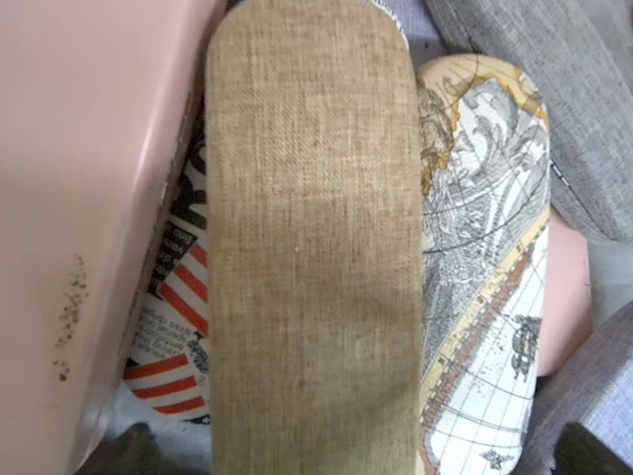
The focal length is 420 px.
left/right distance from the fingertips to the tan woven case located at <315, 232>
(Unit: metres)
left: 0.010 metres
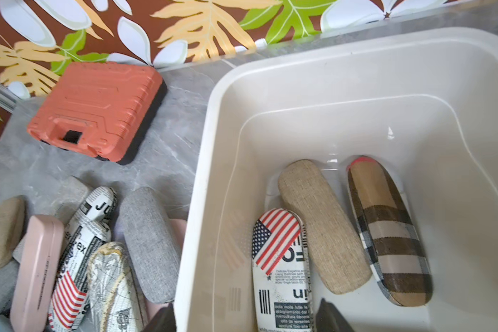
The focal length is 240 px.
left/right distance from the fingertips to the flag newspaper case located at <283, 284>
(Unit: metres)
right: 0.048 metres
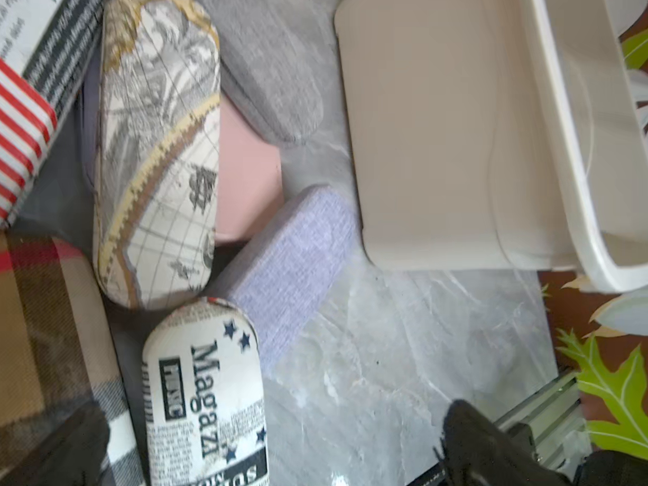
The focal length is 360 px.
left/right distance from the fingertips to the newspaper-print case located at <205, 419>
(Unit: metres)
left: 0.032 metres
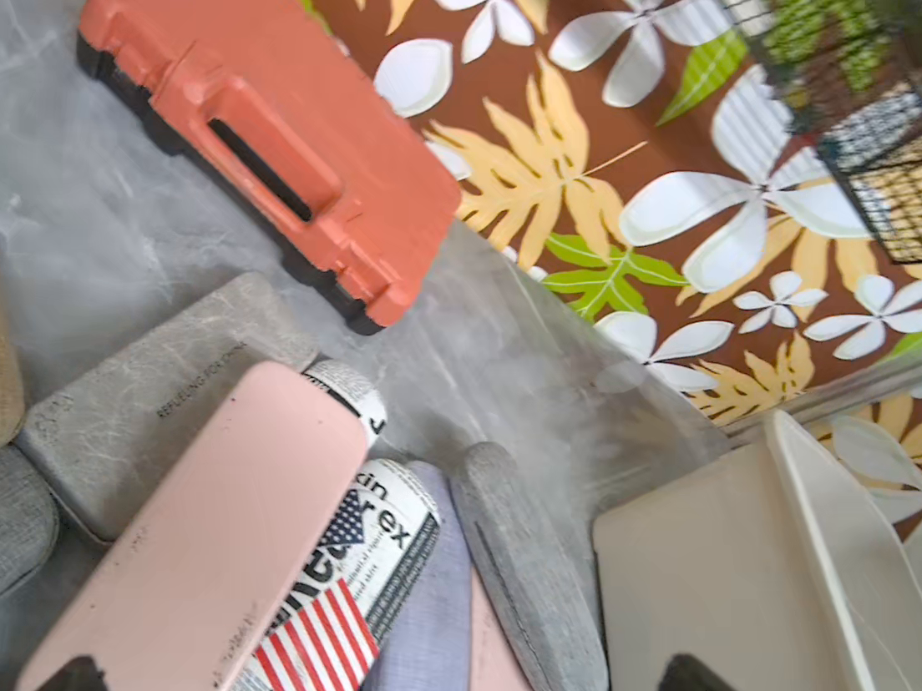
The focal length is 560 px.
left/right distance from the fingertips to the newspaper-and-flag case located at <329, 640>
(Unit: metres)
left: 0.023 metres
